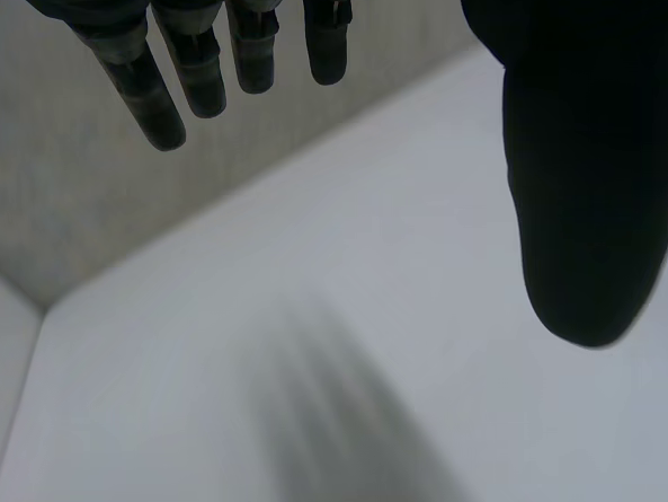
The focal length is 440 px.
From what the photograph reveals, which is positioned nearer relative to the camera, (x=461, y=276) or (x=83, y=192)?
(x=461, y=276)

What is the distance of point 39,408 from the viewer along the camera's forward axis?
499mm

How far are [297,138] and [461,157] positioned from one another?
0.32 m

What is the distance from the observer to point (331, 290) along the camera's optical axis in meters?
0.43

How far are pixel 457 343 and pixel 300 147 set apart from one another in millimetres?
516

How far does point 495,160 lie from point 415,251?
155 millimetres

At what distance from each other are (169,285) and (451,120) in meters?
0.44

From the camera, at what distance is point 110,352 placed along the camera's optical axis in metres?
0.52

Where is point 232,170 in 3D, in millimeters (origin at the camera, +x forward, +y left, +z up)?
(732, 166, 132)

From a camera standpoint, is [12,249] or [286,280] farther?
[12,249]

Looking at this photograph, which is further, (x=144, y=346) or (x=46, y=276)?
(x=46, y=276)

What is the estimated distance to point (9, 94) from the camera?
0.58 m

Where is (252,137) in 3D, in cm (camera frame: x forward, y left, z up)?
(72.3, 13.2, 18.5)

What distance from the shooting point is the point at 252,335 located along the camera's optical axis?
1.421ft

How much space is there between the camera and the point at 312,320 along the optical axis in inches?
16.22

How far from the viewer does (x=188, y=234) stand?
2.230 ft

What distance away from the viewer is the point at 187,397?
0.41 m

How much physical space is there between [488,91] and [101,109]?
1.802ft

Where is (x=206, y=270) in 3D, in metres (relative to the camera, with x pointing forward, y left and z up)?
(0.568, 0.162, -0.024)

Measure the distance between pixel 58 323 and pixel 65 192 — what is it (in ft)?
0.62

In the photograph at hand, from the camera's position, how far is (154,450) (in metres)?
0.38
